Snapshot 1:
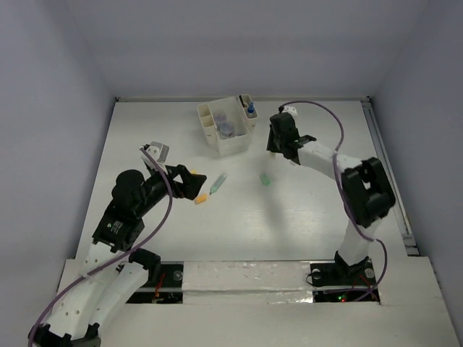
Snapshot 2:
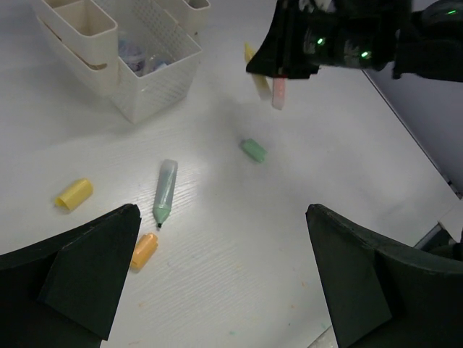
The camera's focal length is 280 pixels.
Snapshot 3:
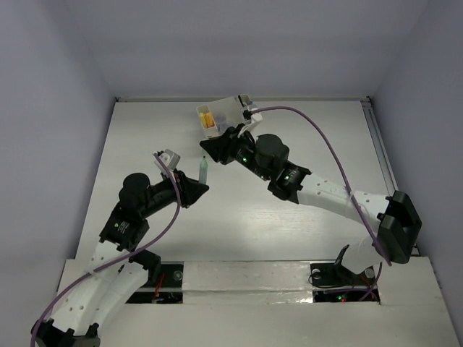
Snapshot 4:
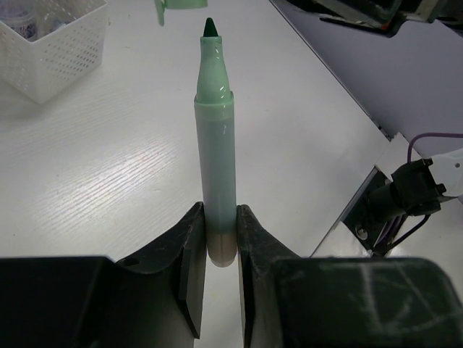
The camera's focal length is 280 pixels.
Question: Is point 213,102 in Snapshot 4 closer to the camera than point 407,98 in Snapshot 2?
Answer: yes

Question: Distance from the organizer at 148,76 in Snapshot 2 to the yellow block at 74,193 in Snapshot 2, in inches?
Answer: 7 inches

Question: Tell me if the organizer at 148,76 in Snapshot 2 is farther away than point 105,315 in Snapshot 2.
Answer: yes

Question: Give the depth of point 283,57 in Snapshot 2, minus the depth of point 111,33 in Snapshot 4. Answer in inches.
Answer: -3 inches

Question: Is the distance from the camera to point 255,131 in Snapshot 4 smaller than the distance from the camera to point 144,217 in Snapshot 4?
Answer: no

